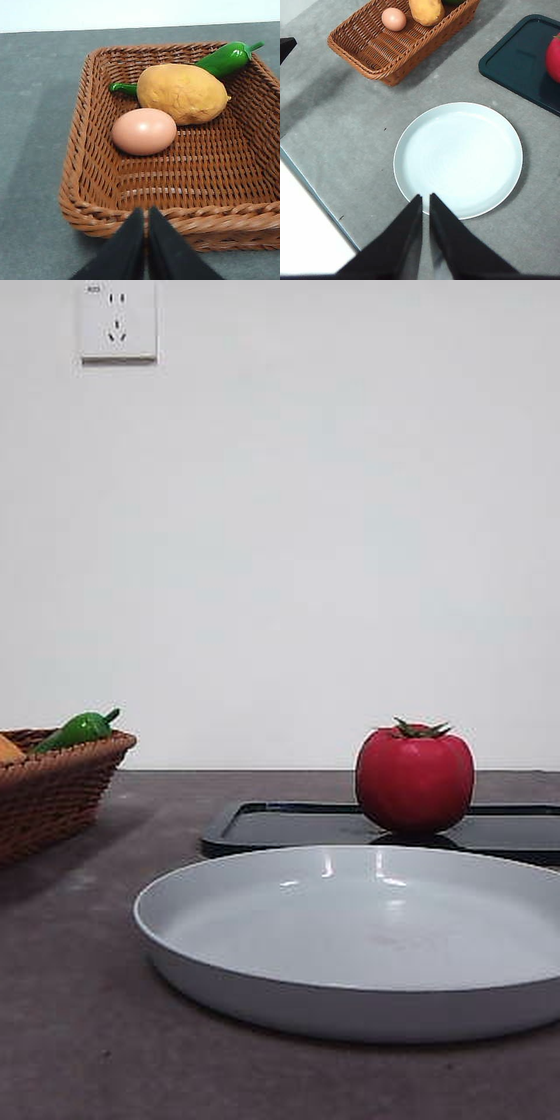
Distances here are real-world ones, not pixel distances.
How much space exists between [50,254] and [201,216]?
4.69 inches

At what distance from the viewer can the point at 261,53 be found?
0.585 meters

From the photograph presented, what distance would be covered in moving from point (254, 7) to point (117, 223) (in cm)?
66.5

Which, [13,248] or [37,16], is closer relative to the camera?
[13,248]

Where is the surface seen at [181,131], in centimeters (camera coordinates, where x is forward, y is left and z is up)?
(36.5, -4.4, 0.9)

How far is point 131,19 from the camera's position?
2.321 feet

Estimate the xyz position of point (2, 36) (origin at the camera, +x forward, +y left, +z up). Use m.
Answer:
(0.680, 0.263, 0.200)

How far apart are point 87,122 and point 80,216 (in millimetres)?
105

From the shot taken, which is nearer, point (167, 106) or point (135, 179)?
point (135, 179)

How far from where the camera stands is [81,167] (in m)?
0.240

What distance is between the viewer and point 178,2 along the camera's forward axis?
70.0cm

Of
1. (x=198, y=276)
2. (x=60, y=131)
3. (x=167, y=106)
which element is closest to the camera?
(x=198, y=276)

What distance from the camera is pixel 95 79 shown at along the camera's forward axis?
0.373 meters

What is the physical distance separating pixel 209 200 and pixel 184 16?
0.528m

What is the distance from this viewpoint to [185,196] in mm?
289

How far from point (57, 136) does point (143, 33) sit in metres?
0.377

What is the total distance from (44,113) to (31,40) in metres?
0.287

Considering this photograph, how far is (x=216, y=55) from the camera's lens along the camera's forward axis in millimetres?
395

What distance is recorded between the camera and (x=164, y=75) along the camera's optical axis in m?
0.348

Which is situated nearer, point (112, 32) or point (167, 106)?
point (167, 106)

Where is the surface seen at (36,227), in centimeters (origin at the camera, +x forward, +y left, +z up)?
(27.8, 8.0, -6.8)

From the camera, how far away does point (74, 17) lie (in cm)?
69.1

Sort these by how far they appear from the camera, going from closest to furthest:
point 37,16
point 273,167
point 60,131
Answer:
point 273,167 < point 60,131 < point 37,16
